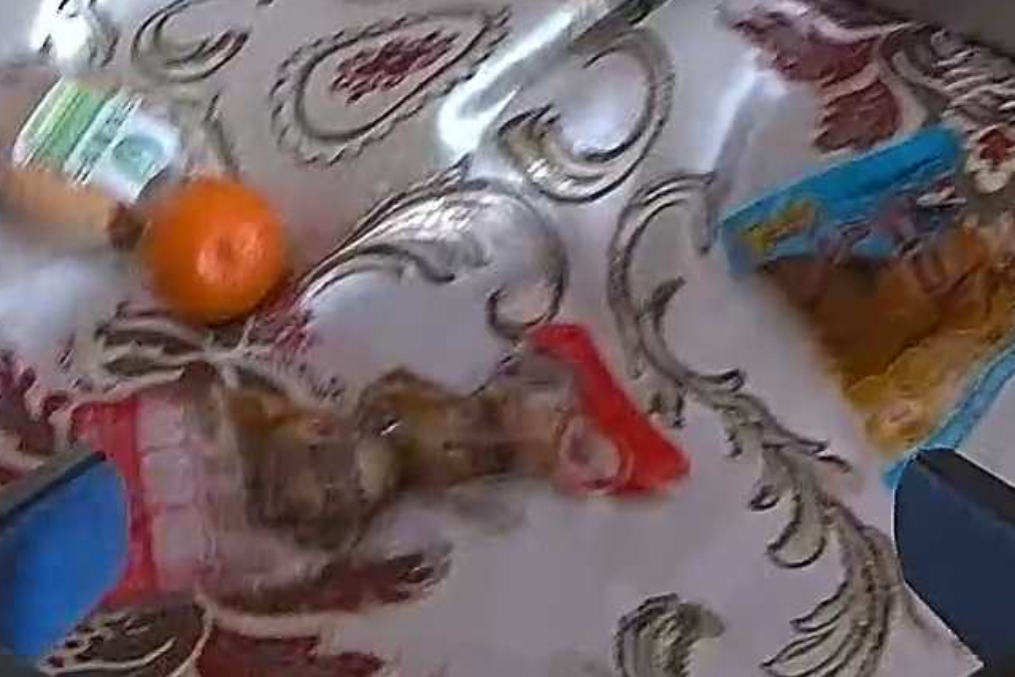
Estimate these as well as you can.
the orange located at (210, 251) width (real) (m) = 0.038
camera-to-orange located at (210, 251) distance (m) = 0.303
